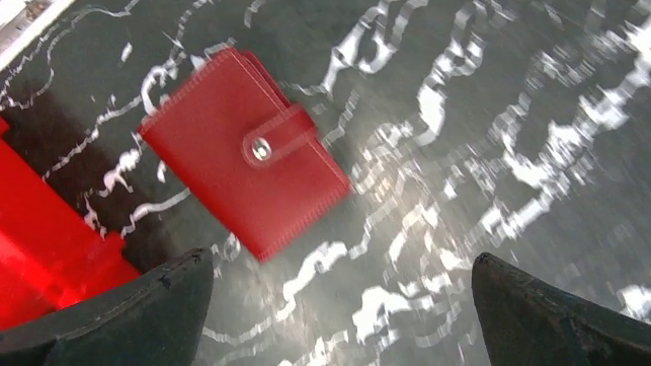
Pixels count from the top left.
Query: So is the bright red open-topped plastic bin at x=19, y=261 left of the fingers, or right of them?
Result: left
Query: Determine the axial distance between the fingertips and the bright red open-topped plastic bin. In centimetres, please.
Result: about 2.0 cm
